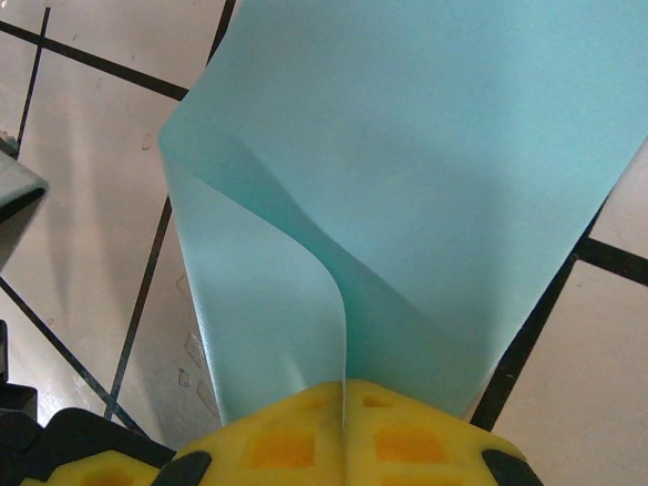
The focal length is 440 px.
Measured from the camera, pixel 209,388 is 4.7 in away.
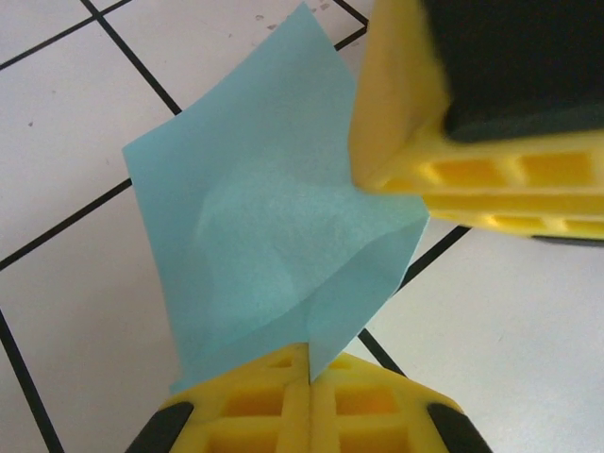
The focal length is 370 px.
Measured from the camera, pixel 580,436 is 4.4 in away.
